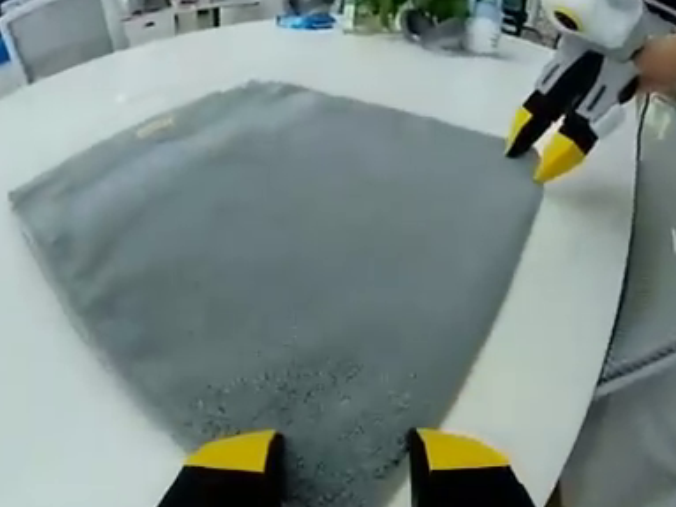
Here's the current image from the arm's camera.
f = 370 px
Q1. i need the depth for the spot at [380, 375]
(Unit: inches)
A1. 5.7 in.

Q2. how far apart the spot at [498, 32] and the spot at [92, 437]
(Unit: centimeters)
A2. 103.0 cm.

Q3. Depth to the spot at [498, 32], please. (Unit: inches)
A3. 29.9 in.

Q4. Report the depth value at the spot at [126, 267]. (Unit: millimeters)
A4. 182 mm.

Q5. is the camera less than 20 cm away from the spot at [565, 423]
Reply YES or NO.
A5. YES.

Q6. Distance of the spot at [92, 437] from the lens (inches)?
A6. 4.5 in.

